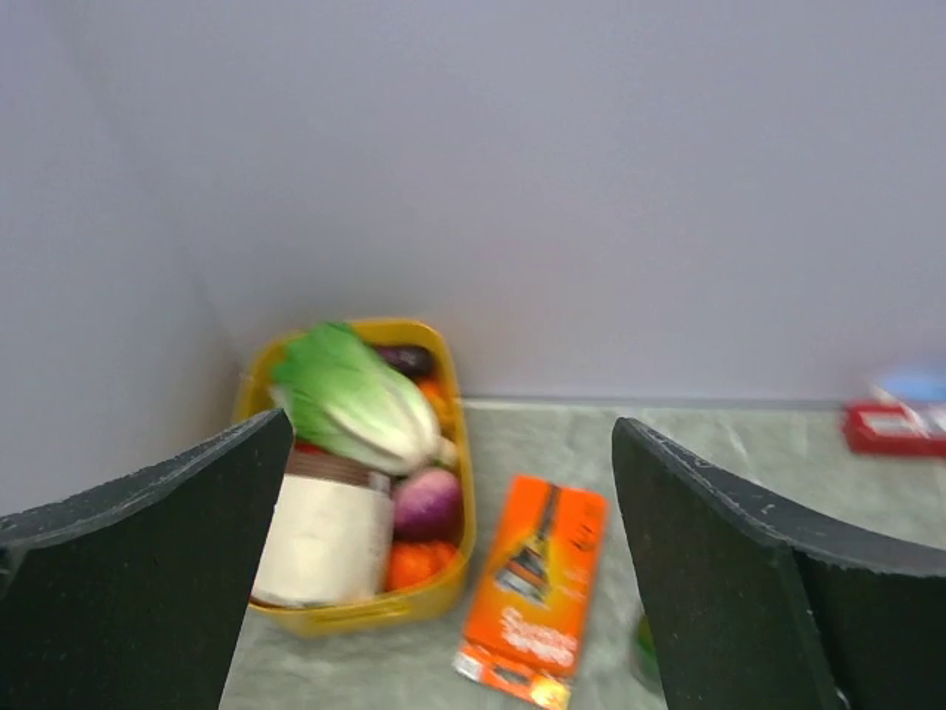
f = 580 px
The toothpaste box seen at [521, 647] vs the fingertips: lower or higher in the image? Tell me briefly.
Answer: The toothpaste box seen at [521, 647] is lower in the image.
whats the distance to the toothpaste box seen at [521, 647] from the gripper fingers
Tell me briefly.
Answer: roughly 431 millimetres
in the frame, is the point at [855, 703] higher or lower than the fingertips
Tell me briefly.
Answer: In the frame, the point at [855, 703] appears lower than the fingertips.
